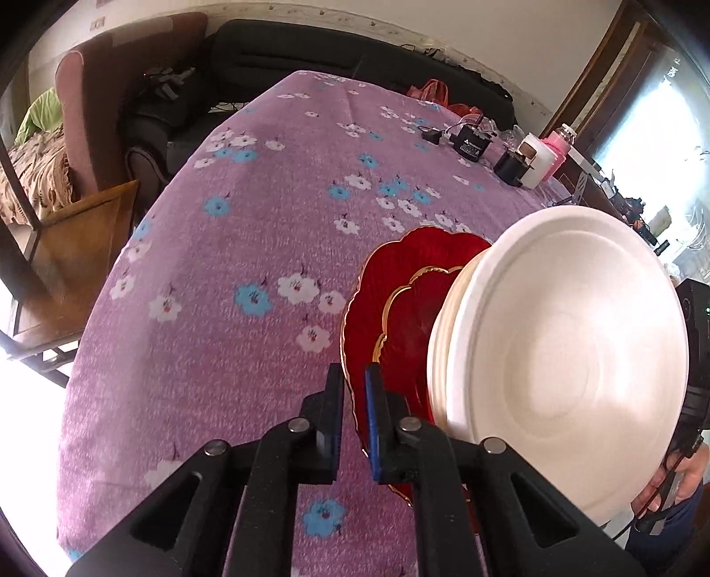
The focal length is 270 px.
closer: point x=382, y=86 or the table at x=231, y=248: the table at x=231, y=248
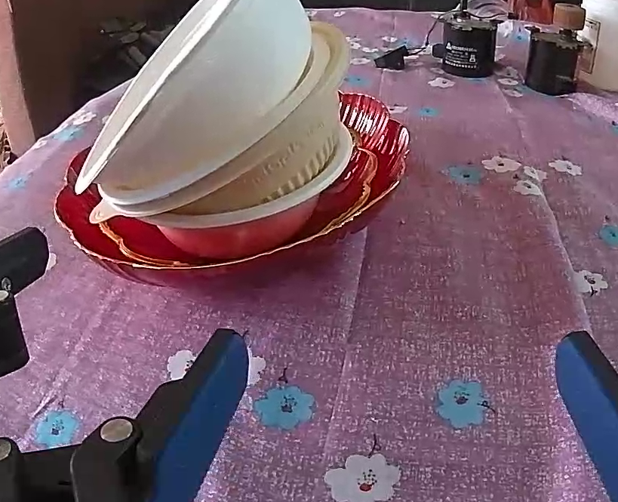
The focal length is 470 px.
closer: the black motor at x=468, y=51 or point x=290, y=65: point x=290, y=65
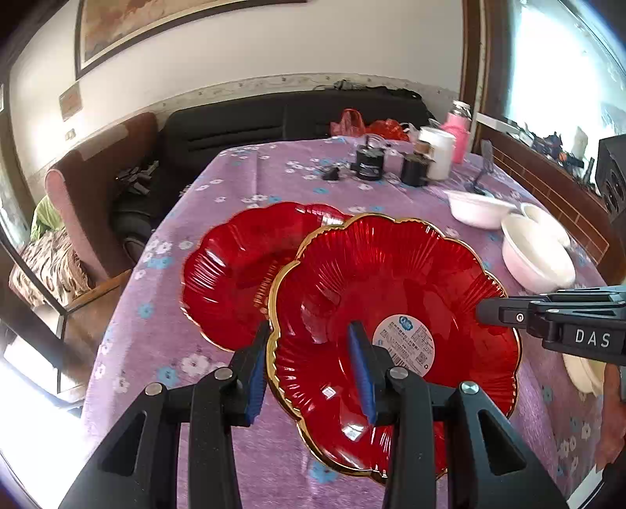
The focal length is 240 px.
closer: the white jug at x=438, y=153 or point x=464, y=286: point x=464, y=286
